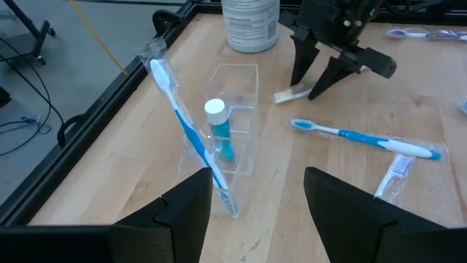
* **L/R of the blue-bristled toothbrush at 392,145 w.r.t. gripper:** right
* **the white cap from gripper fingertips (millimetres):** 156
* **the blue-bristled toothbrush at 392,145 forward distance from tips along the gripper's pointing direction (millimetres):** 179
